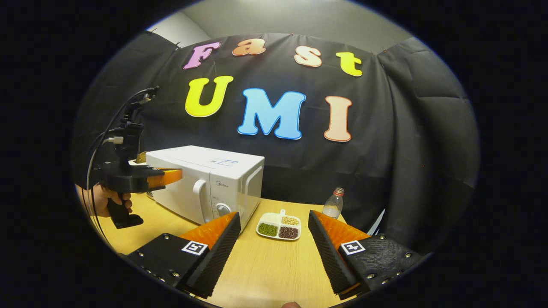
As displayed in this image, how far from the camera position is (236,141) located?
0.716 metres

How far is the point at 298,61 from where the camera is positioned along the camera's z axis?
0.643 metres

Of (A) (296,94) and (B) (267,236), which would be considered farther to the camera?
(A) (296,94)

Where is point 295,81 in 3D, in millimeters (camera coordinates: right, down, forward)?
(117, -477, 655)

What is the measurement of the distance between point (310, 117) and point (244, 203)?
560mm

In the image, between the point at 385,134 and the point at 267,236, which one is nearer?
the point at 267,236

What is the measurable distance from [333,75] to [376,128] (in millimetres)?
436

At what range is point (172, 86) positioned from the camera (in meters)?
0.685

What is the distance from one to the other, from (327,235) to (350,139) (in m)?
0.697

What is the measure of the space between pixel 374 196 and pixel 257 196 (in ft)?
2.280

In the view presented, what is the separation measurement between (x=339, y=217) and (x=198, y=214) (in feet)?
1.922

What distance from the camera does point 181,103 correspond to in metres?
0.704

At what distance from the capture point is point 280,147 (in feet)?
2.296

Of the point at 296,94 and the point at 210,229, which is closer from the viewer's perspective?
the point at 210,229

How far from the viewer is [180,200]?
1.117 feet

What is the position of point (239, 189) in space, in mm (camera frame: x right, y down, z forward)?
(-85, 89, 314)

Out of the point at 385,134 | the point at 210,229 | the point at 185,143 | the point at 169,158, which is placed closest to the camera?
the point at 210,229

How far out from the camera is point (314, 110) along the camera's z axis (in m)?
0.664

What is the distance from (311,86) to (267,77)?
10.15 inches

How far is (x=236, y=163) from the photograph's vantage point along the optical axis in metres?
0.416

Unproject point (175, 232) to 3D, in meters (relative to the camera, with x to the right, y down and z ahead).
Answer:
(-0.318, 0.274, 0.288)

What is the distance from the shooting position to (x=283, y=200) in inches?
28.79

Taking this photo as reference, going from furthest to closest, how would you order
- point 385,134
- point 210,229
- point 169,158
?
1. point 385,134
2. point 169,158
3. point 210,229
